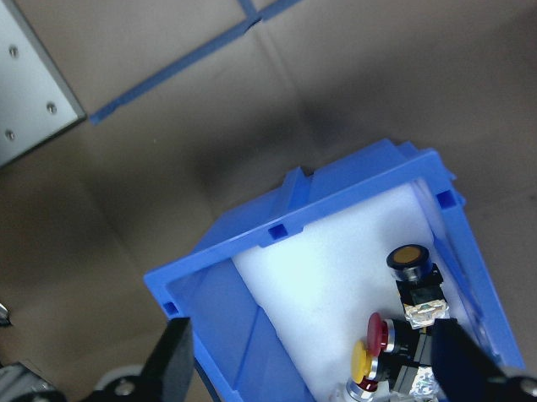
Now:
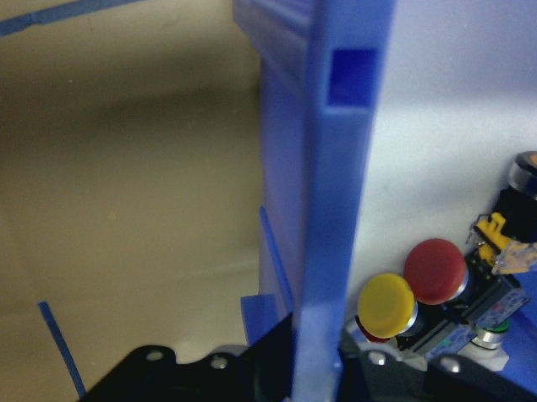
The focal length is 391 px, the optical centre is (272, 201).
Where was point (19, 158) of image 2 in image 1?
[127, 200]
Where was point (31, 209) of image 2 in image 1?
[143, 240]
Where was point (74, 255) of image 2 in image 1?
hidden
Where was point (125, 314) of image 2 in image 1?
hidden
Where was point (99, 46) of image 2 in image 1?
[170, 96]
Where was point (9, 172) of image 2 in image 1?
[122, 213]
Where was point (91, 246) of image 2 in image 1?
hidden
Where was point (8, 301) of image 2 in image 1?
[138, 320]
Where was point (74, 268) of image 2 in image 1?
hidden
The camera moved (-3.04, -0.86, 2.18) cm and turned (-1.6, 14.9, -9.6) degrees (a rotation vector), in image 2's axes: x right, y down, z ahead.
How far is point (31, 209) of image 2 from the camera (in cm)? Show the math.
Same point in image 1: (143, 240)
Lens distortion: small
With the camera's turn undone = (143, 240) rotated by (1.6, -14.9, 9.6) degrees = (13, 199)
Shift in x = 13 − 31 = -18 px
Pixels from centre = 13 − 272 = -259 px
Depth = (focal length × move right − pixels from centre × move ahead) / shift = (391 × (-3.04) − (-259) × 2.18) / (-18) = (-1188.64 − (-564.62)) / (-18) = -624.02 / (-18) = 34.7 cm
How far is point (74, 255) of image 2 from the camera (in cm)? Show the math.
Same point in image 1: hidden, so can't triangulate
Depth by eye ≈ 36.0 cm
